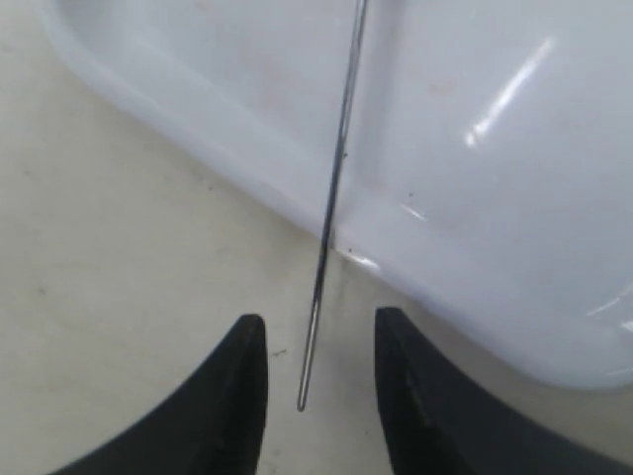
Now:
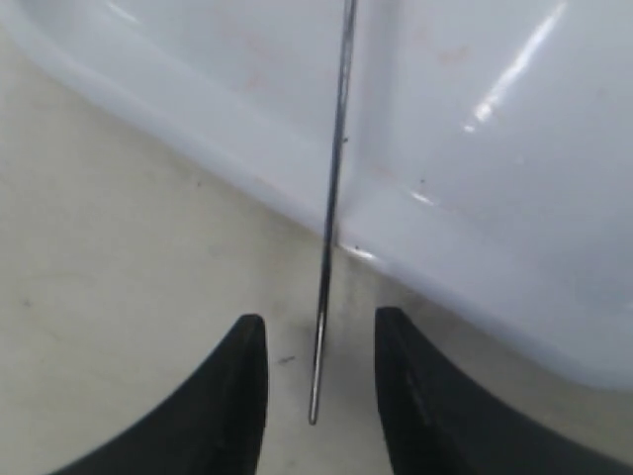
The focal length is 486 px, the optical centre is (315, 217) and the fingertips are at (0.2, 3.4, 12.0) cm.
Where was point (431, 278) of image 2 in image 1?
[416, 281]
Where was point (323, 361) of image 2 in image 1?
[313, 354]
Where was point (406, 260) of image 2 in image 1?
[395, 264]
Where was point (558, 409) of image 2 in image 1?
[523, 406]
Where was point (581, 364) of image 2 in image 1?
[544, 364]
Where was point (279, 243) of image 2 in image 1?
[280, 246]
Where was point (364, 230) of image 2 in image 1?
[358, 235]
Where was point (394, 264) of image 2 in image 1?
[383, 267]
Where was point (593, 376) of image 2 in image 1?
[555, 375]
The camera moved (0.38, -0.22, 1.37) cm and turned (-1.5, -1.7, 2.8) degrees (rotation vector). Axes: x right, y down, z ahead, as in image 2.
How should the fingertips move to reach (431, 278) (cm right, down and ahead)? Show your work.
In image 1: (416, 281)
Lens distortion: small
With the camera's turn undone = (416, 281) rotated by (1.5, 1.7, -2.8) degrees = (434, 263)
Parallax in y = 263 − 278 = -15 px
Pixels from centre = 263 − 217 = 46 px
Depth = (focal length × move down − pixels from centre × move ahead) ÷ parallax = (486 × (-0.22) − 46 × 1.37) ÷ (-15) = (-106.92 − 63.02) ÷ (-15) = -169.94 ÷ (-15) = 11.3 cm
Right of the camera = (x − centre x) × depth ÷ focal length = (431 − 315) × 11.3 ÷ 486 = 2.7 cm
Down from the camera = (y − centre y) × depth ÷ focal length = (278 − 217) × 11.3 ÷ 486 = 1.4 cm
From the fingertips = (right, down, depth) − fingertips = (2.7, 1.4, 11.3) − (0.2, 3.4, 12.0) = (2.5, -2.0, -0.7) cm
Would closing now pinch that exact spot? no
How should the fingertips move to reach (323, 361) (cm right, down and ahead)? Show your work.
In image 1: (313, 354)
Lens distortion: small
With the camera's turn undone = (313, 354) rotated by (1.5, 1.7, -2.8) degrees = (334, 340)
Parallax in y = 340 − 361 = -21 px
Pixels from centre = 340 − 217 = 123 px
Depth = (focal length × move down − pixels from centre × move ahead) ÷ parallax = (486 × (-0.22) − 123 × 1.37) ÷ (-21) = (-106.92 − 168.51) ÷ (-21) = -275.43 ÷ (-21) = 13.1 cm
Right of the camera = (x − centre x) × depth ÷ focal length = (323 − 315) × 13.1 ÷ 486 = 0.2 cm
Down from the camera = (y − centre y) × depth ÷ focal length = (361 − 217) × 13.1 ÷ 486 = 3.9 cm
From the fingertips = (right, down, depth) − fingertips = (0.2, 3.9, 13.1) − (0.2, 3.4, 12.0) = (0.0, 0.5, 1.1) cm
Would closing now pinch that exact spot? maybe
